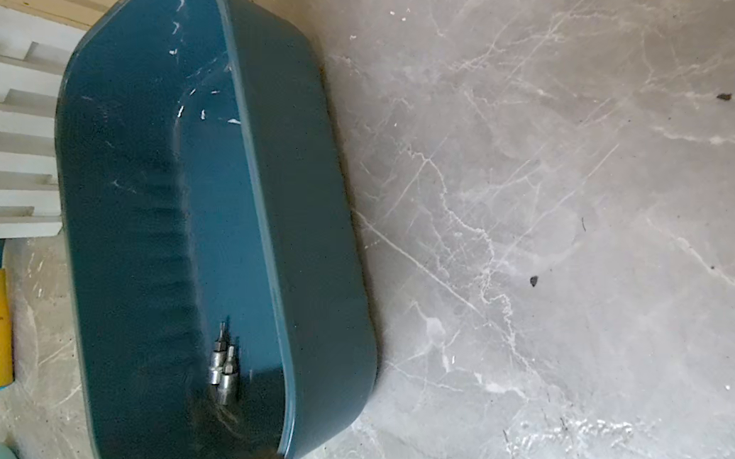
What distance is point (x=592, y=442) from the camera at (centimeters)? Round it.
approx. 19cm
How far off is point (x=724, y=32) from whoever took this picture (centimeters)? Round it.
approx. 15cm
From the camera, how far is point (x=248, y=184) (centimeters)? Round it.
approx. 33cm
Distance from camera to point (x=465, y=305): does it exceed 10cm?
yes
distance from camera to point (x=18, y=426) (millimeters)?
approx. 556mm
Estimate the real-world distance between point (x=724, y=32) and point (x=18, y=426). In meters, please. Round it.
approx. 0.64m
